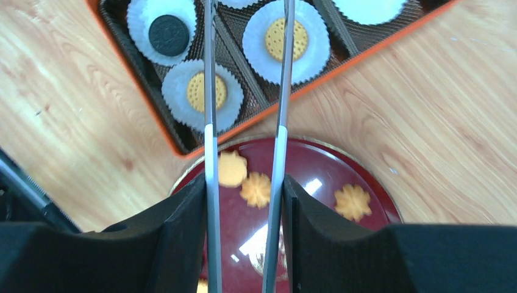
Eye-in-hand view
Compared with the black cookie seen at (169,36), the tweezers seen at (214,244) is, in distance from the camera, closer.
The way the black cookie seen at (169,36) must go, vertically in the frame, to land at the tweezers seen at (214,244) is down.
Best lateral move for the gripper to clear the golden cookie seen at (275,30): left.
In this picture, the black cookie seen at (169,36) is positioned, with respect to the golden cookie seen at (275,30), to the left.
The depth of the tweezers seen at (214,244) relative to the golden cookie seen at (275,30), from the camera's perspective: closer.
Pushing the plate seen at (322,167) to the tweezers seen at (214,244) moves it, in depth from the camera, closer
Carrying the plate seen at (322,167) to the tweezers seen at (214,244) means a horizontal move to the left in the frame.
